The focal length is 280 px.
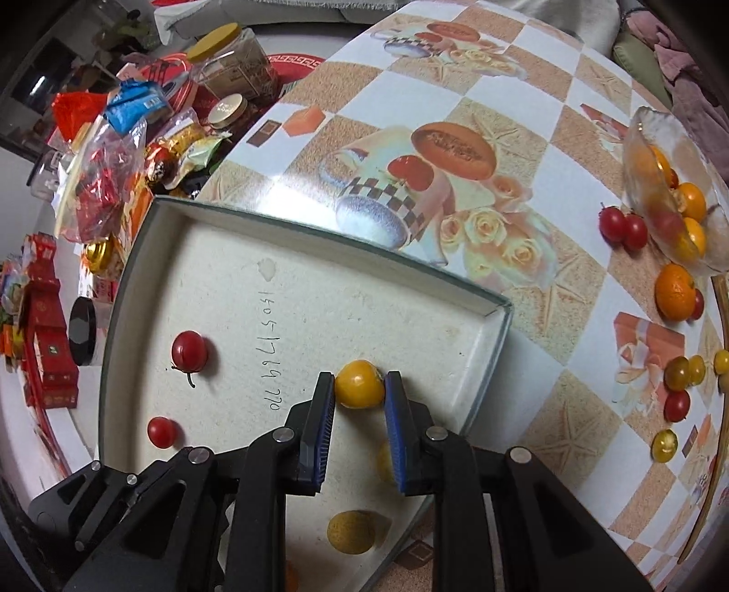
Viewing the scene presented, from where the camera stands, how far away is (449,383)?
0.411 feet

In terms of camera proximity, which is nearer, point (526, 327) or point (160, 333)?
point (526, 327)

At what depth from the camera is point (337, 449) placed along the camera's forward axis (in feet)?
0.43

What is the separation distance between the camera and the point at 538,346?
120 millimetres

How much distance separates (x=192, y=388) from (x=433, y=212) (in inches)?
6.90

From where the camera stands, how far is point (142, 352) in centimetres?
16.1

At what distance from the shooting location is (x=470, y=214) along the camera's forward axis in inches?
5.26

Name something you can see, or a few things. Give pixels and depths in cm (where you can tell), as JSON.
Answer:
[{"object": "smooth yellow cherry tomato", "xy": [358, 383], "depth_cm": 11.2}, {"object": "clear glass bowl", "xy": [638, 150]}]

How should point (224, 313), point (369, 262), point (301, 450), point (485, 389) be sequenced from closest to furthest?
point (301, 450) → point (485, 389) → point (369, 262) → point (224, 313)

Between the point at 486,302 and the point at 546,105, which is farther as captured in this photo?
the point at 546,105

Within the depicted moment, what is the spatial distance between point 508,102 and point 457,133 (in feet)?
0.20

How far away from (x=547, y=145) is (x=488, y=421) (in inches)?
6.83

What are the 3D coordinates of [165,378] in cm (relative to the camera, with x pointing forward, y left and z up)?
(15.5, 13.1, -4.6)

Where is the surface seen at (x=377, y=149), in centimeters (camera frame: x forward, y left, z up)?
(14.8, -1.2, 9.7)

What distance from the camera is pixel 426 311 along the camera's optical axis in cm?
13.1

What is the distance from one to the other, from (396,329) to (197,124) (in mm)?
503

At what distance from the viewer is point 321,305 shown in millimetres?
140

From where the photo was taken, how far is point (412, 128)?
0.15 m
